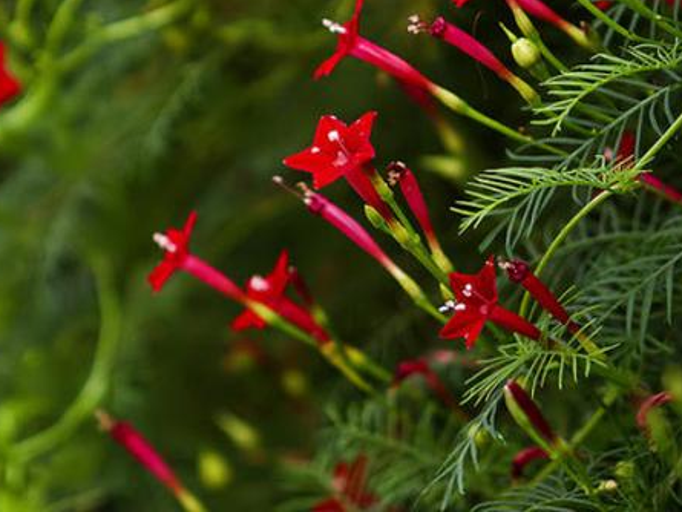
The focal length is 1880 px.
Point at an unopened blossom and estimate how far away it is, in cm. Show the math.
Location: (471, 51)
Edges: (411, 16), (537, 95)
Apparent size = sqrt((537 - 411)^2 + (95 - 16)^2) = 149 px
Real size: about 3.0 cm
Distance from the camera = focal length * real size / apparent size = 1880 * 3.0 / 149 = 37.9 cm
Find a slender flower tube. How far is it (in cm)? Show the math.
Location: (400, 72)
Edges: (324, 23), (529, 141)
Apparent size = sqrt((529 - 324)^2 + (141 - 23)^2) = 237 px
Real size: about 5.0 cm
Distance from the camera = focal length * real size / apparent size = 1880 * 5.0 / 237 = 39.7 cm
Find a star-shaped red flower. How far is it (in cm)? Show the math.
Location: (481, 307)
Edges: (451, 287), (538, 338)
Apparent size = sqrt((538 - 451)^2 + (338 - 287)^2) = 101 px
Real size: about 2.0 cm
Distance from the camera = focal length * real size / apparent size = 1880 * 2.0 / 101 = 37.2 cm
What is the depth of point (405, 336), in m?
0.497
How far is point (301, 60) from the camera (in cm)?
57.4
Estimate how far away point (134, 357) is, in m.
0.580
